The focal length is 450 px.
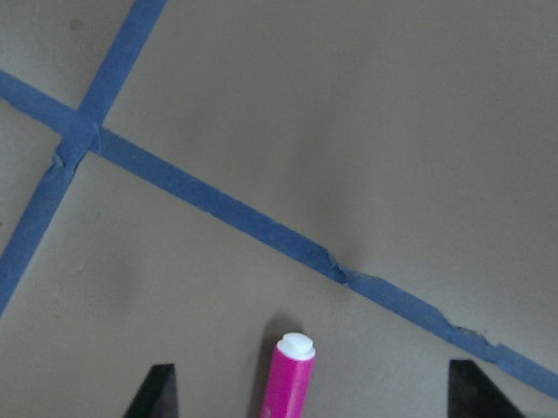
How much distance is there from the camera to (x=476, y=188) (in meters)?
0.183

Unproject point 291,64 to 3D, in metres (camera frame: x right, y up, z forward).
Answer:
(0.005, 0.055, 0.172)

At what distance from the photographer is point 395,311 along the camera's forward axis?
0.186 meters

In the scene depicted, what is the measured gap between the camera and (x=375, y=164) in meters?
0.179

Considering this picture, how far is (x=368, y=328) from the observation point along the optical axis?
0.611 feet

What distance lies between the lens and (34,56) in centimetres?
16.4

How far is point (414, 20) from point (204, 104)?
0.086 meters

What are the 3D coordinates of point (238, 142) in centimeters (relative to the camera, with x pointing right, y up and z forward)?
(-1.5, 2.6, 17.3)

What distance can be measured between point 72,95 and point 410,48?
0.129 m

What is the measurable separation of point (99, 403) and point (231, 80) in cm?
13.9

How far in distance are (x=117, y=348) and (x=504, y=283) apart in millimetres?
161

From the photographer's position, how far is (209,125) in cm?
17.2

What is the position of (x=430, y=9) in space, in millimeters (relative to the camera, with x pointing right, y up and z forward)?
(58, 77, 174)

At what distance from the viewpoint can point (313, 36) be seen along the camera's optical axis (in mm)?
171

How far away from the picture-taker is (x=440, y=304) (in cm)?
18.8

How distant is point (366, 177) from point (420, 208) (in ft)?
0.085

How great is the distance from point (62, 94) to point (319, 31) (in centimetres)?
9.9

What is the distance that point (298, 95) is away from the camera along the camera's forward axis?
0.568 feet
